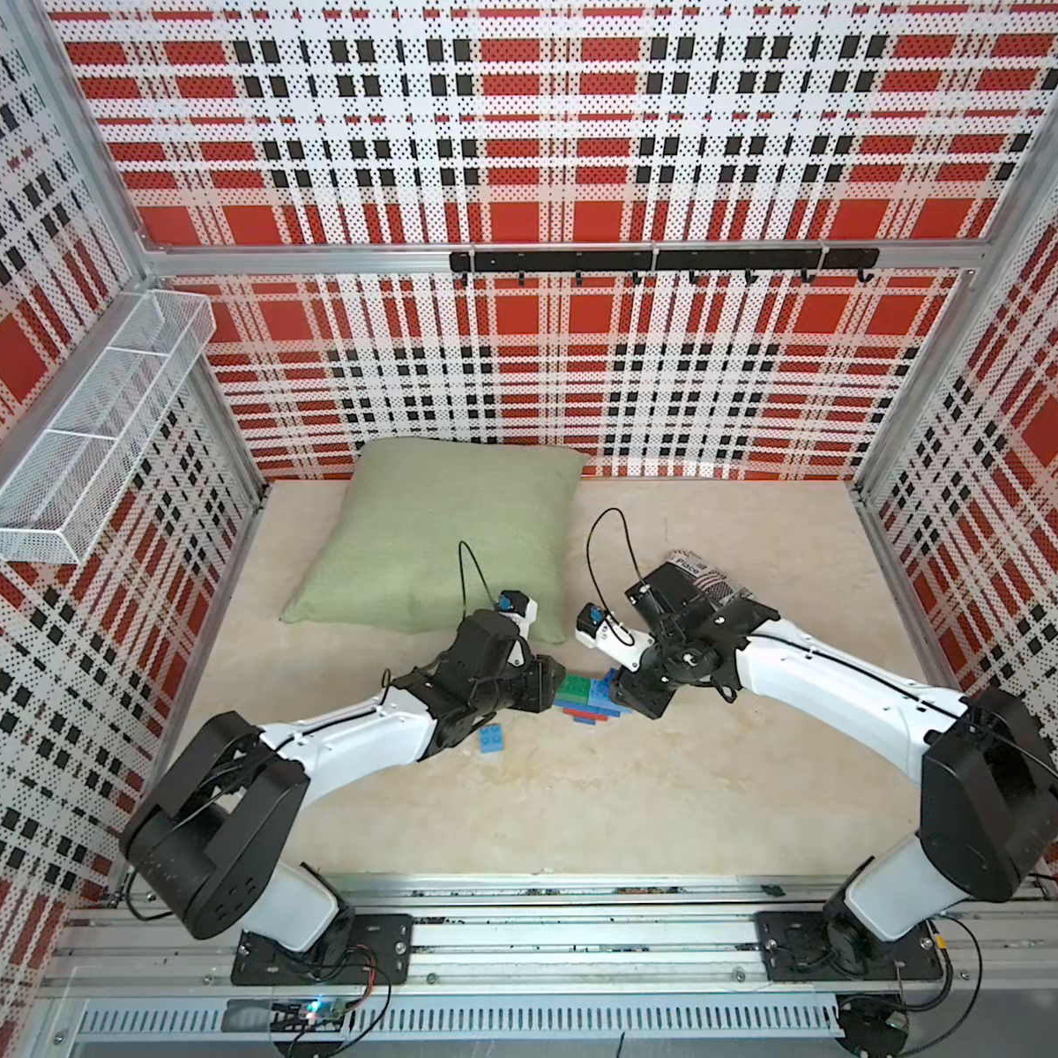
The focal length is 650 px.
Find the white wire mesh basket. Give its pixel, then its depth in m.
(55, 510), 0.696 m
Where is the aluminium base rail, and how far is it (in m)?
(403, 962), 0.736 m
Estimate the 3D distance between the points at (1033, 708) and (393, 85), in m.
1.140
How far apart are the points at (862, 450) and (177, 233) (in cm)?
118.7
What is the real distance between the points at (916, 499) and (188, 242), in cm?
122.0
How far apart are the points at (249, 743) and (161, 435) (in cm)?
70.4
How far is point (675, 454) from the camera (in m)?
1.270
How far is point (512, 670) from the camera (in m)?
0.787
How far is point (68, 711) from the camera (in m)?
0.783
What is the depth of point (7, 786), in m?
0.690
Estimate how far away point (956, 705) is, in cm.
47.9
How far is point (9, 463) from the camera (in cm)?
67.0
